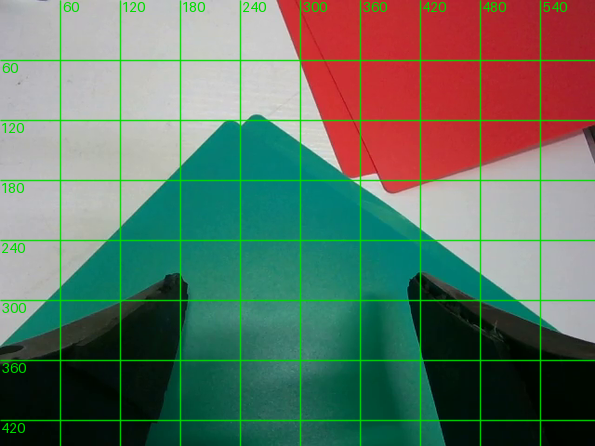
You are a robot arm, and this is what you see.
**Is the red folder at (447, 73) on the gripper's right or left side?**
Right.

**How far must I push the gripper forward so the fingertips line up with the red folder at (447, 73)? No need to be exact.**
About 147 millimeters.

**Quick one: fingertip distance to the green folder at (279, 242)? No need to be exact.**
About 29 millimeters.

